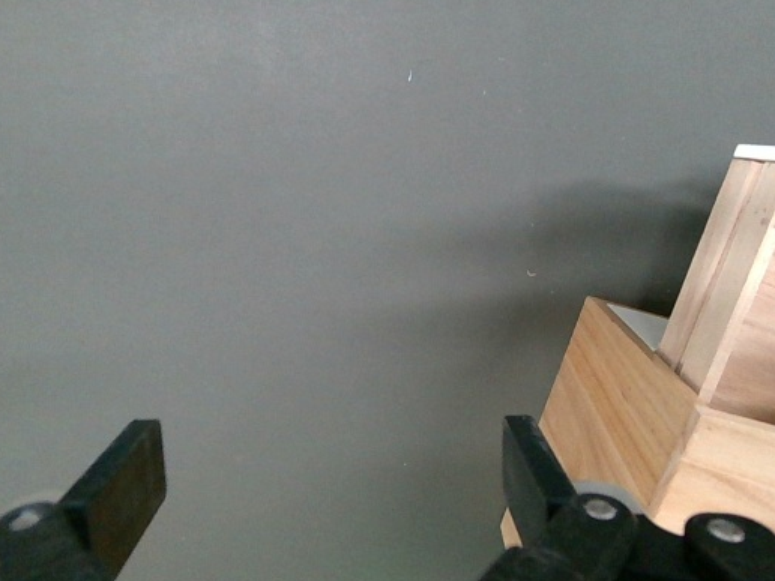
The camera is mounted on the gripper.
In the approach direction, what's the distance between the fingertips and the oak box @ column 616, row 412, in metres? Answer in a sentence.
Projected onto the approach axis, the distance from the fingertips to the oak box @ column 616, row 412 comes to 0.247 m.
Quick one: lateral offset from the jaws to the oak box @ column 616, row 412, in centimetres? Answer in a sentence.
To line the gripper up with the oak box @ column 616, row 412, it needs to move 18.6 cm to the right.
